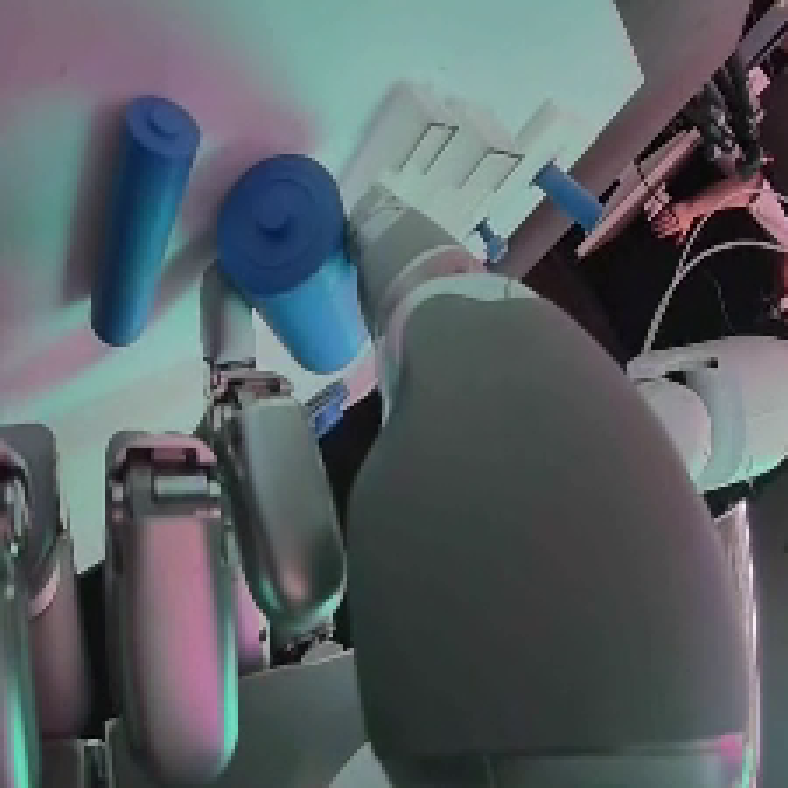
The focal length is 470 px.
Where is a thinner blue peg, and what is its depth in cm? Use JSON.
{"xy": [141, 222], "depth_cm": 8.2}
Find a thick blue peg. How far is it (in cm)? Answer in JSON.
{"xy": [299, 264], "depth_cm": 12.0}
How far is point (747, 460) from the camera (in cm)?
32.8
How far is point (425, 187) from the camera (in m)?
0.158
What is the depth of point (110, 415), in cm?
16.3
